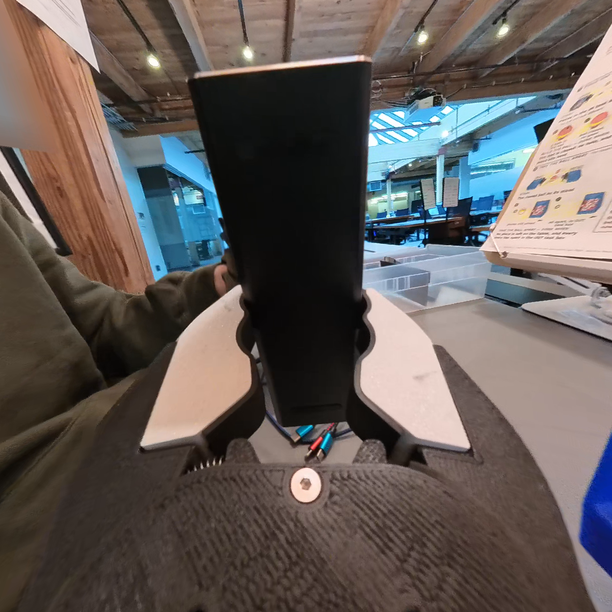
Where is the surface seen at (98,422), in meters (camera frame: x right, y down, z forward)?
(-0.195, 0.109, 0.242)

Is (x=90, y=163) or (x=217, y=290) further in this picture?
(x=90, y=163)

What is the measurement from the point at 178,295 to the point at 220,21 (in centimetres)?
453.1

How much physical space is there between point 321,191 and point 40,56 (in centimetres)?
107.6

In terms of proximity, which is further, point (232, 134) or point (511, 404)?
point (511, 404)

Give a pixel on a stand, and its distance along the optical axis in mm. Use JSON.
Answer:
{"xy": [563, 172], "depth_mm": 377}

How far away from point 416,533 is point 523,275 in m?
1.36

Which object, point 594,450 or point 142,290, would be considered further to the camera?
point 142,290

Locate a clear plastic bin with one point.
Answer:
[427,278]

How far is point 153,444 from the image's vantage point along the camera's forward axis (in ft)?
0.20

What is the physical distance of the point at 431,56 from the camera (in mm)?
4289

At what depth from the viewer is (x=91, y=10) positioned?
278.2 centimetres

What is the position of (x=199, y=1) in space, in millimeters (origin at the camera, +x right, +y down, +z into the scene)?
(-1188, -3403, 2868)

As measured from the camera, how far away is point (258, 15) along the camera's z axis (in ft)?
10.37

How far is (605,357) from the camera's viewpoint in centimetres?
29.7

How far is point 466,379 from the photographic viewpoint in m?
0.08

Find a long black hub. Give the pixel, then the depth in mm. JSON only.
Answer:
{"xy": [285, 205], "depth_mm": 86}

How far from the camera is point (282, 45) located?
3.68m

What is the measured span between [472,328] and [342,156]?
0.43m

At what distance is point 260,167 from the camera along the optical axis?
0.262 ft
